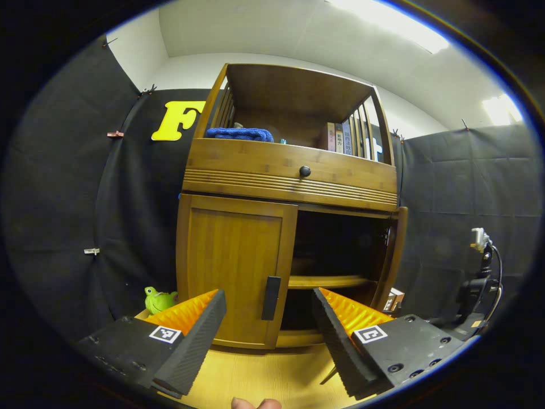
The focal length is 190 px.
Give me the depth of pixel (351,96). 59.8 centimeters
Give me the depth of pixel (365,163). 43.1 centimeters
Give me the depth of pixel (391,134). 113.2 centimeters
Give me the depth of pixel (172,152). 80.9 centimeters
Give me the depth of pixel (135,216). 75.0 centimeters
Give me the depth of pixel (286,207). 41.3 centimeters
